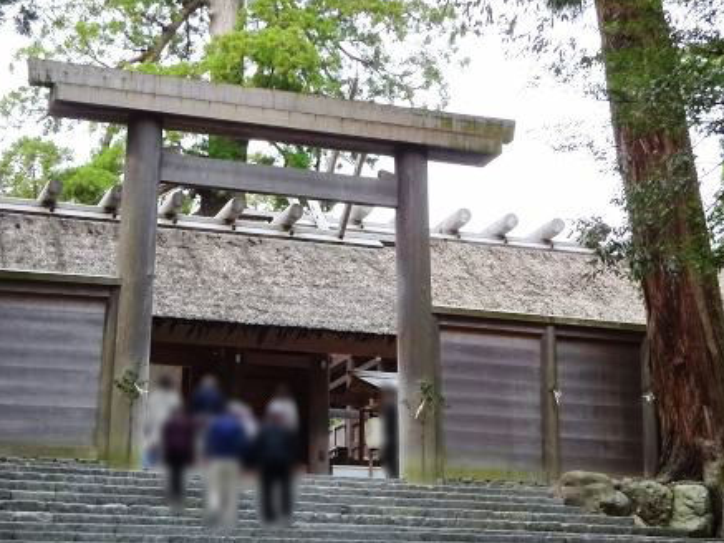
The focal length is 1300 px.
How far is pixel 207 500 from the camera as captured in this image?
1394 mm

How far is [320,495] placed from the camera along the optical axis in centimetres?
1422

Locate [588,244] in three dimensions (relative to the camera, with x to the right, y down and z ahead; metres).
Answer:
(2.59, -0.31, 14.84)

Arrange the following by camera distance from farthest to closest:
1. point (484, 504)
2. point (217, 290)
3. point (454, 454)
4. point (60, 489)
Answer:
point (217, 290) > point (454, 454) > point (484, 504) > point (60, 489)

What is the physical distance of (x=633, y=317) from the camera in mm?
24657

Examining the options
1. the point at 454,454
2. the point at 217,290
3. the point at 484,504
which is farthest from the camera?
the point at 217,290

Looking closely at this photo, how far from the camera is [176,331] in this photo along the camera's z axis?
21668 millimetres

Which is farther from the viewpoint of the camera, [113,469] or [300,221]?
[300,221]

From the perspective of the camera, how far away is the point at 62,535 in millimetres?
10471

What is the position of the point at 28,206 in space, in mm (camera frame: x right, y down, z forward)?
(-6181, -1215, 24362)

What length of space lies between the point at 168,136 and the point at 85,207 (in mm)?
3290

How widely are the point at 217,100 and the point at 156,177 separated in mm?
1487

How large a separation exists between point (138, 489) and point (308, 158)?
16.9m

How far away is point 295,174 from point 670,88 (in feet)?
18.5

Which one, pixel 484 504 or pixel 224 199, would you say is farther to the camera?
pixel 224 199

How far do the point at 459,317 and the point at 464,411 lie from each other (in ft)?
4.22

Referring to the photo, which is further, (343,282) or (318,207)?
(318,207)

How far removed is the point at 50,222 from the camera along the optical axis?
79.4ft

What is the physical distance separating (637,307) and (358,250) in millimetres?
5513

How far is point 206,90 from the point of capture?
12997 mm

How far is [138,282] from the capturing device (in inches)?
578

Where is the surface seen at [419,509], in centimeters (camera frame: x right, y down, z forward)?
(61, 252, 1380)

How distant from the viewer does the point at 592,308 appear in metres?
25.0
